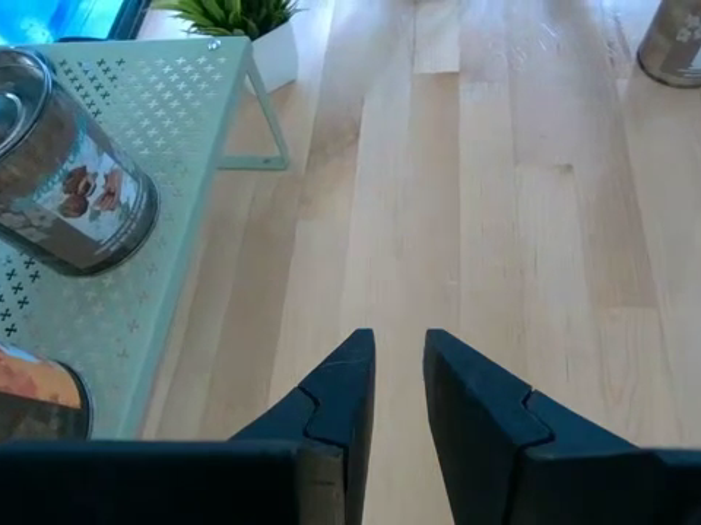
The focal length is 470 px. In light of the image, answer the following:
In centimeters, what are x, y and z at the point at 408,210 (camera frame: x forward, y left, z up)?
(41.0, -5.0, 4.5)

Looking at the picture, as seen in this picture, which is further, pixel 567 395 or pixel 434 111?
pixel 434 111

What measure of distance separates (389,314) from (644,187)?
0.235 meters

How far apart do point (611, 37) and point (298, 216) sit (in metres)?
0.356

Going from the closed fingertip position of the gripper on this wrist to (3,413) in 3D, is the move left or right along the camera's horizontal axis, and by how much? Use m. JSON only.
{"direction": "left", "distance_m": 0.141}

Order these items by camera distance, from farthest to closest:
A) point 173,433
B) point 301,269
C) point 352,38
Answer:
point 352,38 > point 301,269 > point 173,433

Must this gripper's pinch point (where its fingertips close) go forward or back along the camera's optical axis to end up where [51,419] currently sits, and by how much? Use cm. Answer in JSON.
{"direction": "forward", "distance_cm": 9.0}

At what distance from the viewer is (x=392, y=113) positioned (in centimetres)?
46.3

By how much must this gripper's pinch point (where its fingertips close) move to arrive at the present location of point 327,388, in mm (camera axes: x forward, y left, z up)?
(-35, 14, 0)

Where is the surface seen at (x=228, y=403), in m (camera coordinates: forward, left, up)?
(0.359, 0.093, -0.107)

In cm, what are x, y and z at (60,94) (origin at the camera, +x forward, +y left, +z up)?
(20.7, 12.7, 7.4)

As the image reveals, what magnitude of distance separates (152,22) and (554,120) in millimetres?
489

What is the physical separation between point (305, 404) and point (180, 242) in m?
0.216

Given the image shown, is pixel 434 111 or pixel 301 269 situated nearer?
pixel 301 269

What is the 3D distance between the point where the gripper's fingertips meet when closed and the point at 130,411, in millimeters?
173

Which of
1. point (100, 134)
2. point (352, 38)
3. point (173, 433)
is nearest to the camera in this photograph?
point (100, 134)

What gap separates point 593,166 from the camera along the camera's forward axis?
1.314 feet

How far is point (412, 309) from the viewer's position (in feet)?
1.213

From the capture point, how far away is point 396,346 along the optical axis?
358 millimetres

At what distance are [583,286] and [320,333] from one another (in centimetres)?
20.4

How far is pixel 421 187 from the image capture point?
1.374 feet

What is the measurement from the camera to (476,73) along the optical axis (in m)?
0.468

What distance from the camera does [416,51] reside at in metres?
0.494

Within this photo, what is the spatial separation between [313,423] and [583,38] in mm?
529

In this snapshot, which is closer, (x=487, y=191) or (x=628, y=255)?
(x=628, y=255)

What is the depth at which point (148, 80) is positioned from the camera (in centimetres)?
32.8

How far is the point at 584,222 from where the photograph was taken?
379mm
